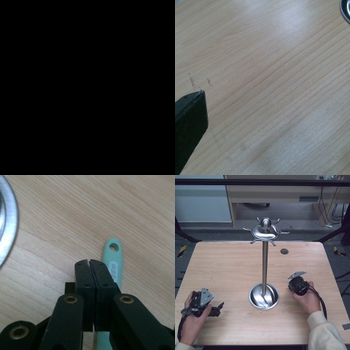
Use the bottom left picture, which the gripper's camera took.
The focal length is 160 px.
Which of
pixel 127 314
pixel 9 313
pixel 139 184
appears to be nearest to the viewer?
pixel 127 314

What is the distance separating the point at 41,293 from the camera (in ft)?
0.370

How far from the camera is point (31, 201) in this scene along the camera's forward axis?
0.136m

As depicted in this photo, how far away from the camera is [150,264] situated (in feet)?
0.446

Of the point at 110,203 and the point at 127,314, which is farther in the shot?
the point at 110,203

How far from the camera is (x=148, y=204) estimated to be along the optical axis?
0.157 m

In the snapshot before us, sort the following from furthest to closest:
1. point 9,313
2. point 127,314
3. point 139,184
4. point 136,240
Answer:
point 139,184 → point 136,240 → point 9,313 → point 127,314

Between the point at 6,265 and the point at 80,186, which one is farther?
the point at 80,186

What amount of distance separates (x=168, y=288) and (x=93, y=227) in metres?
0.076

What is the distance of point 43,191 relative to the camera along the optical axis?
141 mm

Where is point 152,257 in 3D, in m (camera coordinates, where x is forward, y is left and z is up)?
(0.138, -0.053, 0.004)

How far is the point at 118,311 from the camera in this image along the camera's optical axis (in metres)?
0.065

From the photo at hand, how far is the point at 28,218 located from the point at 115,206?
0.250 feet

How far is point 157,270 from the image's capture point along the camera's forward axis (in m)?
0.135

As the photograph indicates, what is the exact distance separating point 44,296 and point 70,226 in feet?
0.197

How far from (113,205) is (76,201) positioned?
34 millimetres

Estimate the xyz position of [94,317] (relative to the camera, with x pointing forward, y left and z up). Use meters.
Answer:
(0.078, -0.003, -0.026)

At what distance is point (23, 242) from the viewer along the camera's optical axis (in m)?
0.123

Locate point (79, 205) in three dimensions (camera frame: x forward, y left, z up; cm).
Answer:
(14.3, 0.7, 5.0)

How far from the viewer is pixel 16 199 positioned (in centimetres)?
13.1

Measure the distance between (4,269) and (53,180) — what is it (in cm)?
9.1

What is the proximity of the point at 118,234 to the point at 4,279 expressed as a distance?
0.317 ft
